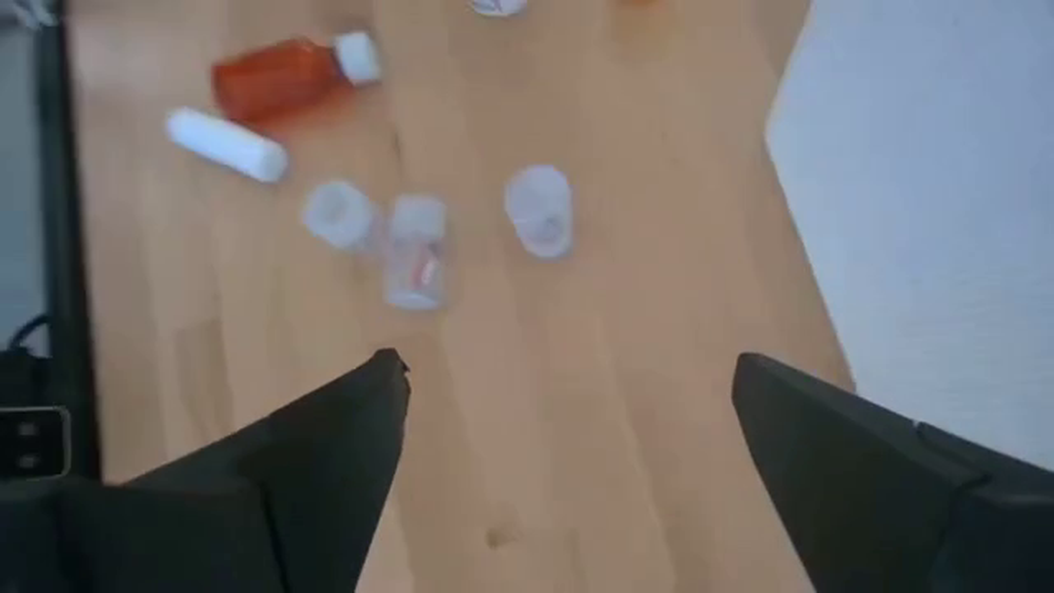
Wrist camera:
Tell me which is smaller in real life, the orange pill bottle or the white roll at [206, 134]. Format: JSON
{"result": "white roll"}
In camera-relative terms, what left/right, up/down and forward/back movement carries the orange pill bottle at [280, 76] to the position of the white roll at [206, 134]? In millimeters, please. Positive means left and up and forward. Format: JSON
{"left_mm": 46, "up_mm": -37, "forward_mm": -2}
